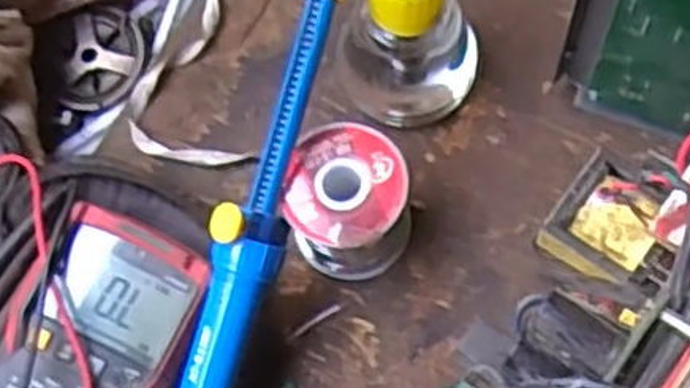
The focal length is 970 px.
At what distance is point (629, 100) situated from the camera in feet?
1.69

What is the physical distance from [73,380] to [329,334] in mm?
133

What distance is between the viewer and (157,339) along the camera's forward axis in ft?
1.56

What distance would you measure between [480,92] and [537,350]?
0.27 meters

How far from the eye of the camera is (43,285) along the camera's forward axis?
0.47 m

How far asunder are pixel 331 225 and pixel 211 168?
11.7cm

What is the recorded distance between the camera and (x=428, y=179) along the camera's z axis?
538mm

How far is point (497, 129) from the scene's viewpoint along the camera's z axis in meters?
0.55

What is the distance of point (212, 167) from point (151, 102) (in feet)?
0.17

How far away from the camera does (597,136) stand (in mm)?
548

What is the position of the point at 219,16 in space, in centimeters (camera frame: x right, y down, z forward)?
(-7.3, -10.2, 57.4)

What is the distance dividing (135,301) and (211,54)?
163 millimetres

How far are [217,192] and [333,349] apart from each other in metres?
0.11

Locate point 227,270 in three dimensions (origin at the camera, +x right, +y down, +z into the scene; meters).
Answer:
(-0.057, 0.037, 0.466)

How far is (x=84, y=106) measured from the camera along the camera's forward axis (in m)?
0.57

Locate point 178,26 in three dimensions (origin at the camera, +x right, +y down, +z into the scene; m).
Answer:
(-0.098, -0.098, 0.583)

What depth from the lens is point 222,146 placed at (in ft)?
1.84

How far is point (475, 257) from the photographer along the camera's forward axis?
0.52 m
